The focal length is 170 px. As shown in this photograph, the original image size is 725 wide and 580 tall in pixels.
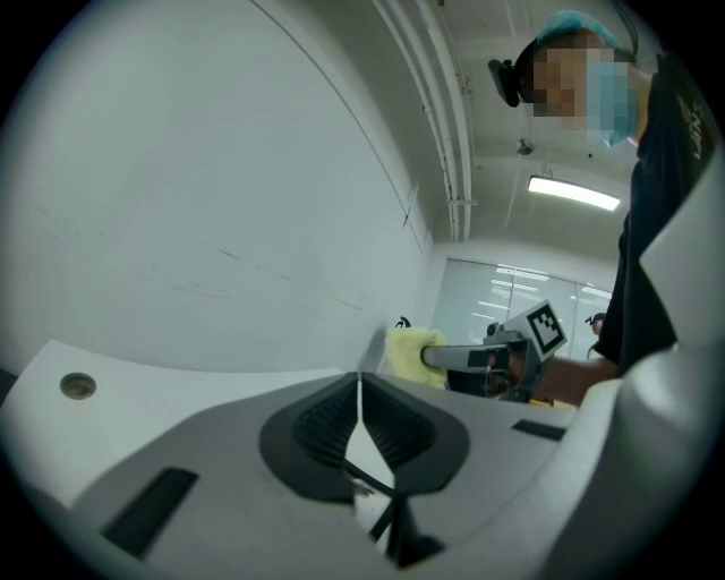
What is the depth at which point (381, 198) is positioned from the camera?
119.5 centimetres

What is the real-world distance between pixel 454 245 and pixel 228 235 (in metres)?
2.816

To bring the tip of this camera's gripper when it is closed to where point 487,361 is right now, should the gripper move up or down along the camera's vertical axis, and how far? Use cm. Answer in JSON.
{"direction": "down", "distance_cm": 2.6}

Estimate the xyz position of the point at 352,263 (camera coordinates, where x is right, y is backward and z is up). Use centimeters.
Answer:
(-6.2, -107.2, 16.9)

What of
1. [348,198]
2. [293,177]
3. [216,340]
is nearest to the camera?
[216,340]

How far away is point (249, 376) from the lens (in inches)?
14.95

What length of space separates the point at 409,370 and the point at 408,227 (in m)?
1.725

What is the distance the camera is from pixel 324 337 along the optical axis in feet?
3.208

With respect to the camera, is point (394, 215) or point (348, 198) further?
point (394, 215)

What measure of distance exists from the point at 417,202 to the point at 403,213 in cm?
44.2

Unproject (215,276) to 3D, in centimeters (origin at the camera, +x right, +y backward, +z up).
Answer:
(-49.8, -47.5, 4.4)

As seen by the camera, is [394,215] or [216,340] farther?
[394,215]

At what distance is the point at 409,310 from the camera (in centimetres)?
221.0

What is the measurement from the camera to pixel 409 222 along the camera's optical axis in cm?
169.7

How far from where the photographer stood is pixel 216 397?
0.813ft

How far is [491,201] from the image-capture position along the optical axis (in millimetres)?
2316

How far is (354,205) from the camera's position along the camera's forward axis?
975 mm

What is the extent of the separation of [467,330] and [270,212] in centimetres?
253.7

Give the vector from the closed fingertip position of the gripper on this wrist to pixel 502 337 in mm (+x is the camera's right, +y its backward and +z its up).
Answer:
(169, -67, -6)

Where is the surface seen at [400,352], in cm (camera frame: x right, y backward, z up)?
(4.9, -21.0, -8.1)

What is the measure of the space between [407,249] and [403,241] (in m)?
0.138

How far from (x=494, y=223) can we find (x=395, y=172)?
2.045 meters

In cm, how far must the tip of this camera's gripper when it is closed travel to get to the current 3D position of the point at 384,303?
145.3

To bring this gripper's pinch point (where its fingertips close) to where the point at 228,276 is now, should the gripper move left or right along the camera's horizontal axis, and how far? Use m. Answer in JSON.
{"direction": "left", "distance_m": 0.481}

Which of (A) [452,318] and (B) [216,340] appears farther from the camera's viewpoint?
(A) [452,318]

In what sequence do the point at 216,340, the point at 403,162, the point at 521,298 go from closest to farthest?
1. the point at 216,340
2. the point at 403,162
3. the point at 521,298

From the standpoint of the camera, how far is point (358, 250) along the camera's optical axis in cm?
109.7
